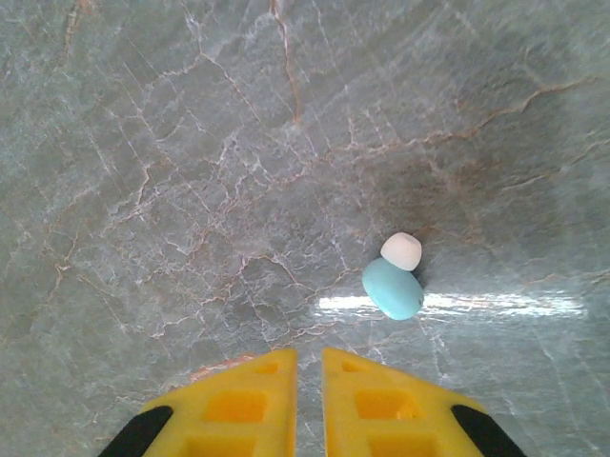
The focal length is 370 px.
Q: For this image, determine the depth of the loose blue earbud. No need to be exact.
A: around 5 inches
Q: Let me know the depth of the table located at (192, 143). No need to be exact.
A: around 6 inches
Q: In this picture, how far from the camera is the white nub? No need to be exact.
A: around 5 inches
